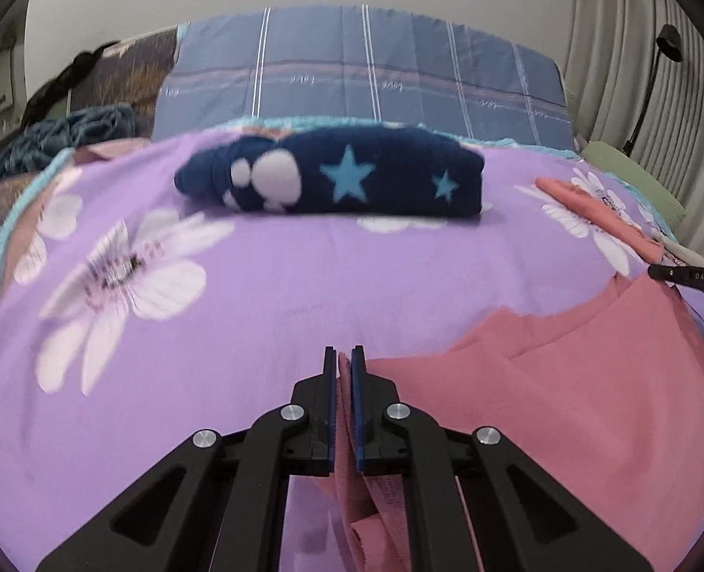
> Judge whether point 122,316 lies more than 300 millimetres away from the camera.
no
> Say how far point 122,316 is from point 575,369. Reply in plain English.
I get 336 millimetres.
> What depth does the camera see point 512,140 at? Reply in plain English.
Depth: 768 millimetres.
> What is the range offset of point 106,197 behind point 261,329? Reply in plain English.
Roughly 128 millimetres farther from the camera.
